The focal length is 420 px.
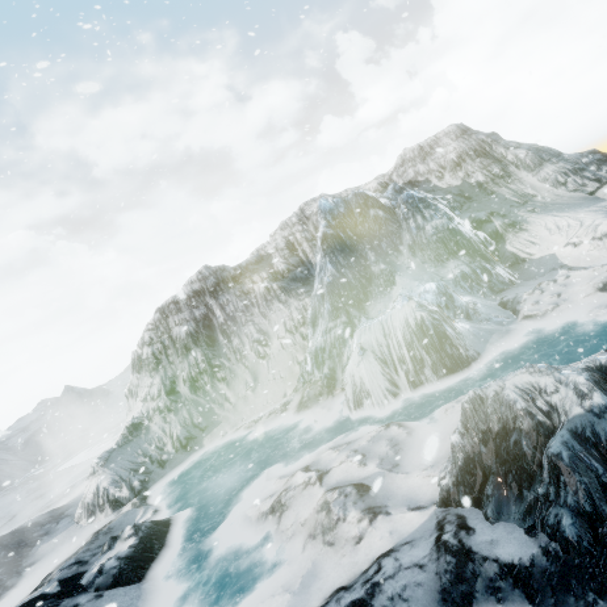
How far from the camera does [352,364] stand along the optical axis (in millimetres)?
9663

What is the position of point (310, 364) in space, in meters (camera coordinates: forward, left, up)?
(12.17, -0.22, -1.69)

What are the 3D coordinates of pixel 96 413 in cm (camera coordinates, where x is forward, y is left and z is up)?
(3792, 1782, -928)

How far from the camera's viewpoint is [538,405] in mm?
4175

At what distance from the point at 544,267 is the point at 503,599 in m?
9.41

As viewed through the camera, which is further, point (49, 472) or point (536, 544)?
point (49, 472)

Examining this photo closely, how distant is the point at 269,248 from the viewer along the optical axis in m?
19.2

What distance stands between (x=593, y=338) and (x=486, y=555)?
5013mm

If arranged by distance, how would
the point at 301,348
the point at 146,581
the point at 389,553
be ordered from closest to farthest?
1. the point at 389,553
2. the point at 146,581
3. the point at 301,348

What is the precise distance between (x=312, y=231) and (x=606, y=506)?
1663 cm

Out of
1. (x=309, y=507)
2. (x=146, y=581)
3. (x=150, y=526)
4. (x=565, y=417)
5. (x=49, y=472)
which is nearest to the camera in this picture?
(x=565, y=417)

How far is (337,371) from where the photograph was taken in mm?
11493

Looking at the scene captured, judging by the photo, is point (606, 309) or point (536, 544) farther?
point (606, 309)

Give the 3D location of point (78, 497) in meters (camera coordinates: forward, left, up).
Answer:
(14.37, 7.21, -6.13)

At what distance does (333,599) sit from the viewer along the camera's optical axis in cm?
456

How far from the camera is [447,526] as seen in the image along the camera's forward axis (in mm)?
4434

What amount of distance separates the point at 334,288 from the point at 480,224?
5261mm

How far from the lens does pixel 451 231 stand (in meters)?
12.8

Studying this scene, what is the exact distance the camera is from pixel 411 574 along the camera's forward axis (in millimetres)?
4192

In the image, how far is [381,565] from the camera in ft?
14.7

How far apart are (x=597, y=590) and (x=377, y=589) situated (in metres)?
1.88

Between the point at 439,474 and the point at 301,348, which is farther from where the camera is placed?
the point at 301,348

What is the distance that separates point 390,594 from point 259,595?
2.17 metres
